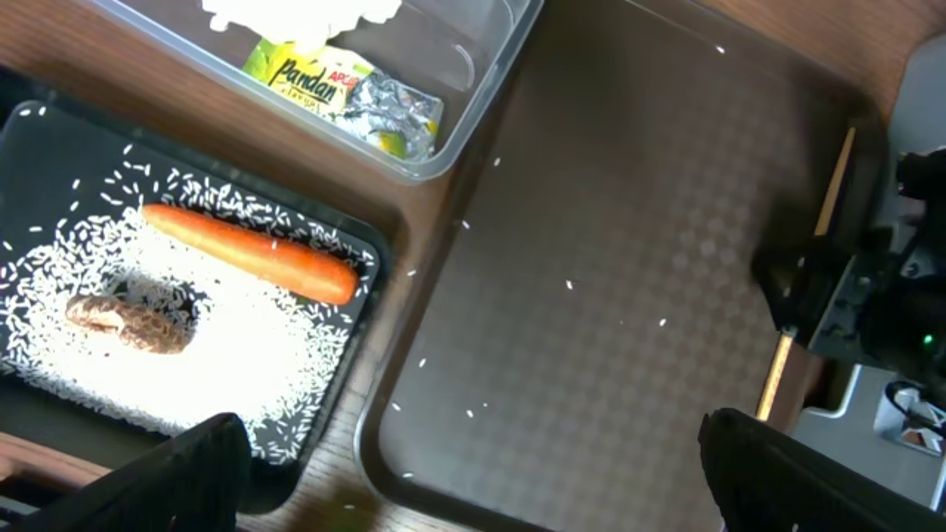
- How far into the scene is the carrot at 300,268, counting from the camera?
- About 29.8cm.
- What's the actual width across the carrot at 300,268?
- About 2.3cm, judging by the image.
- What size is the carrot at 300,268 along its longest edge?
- close to 14.2cm
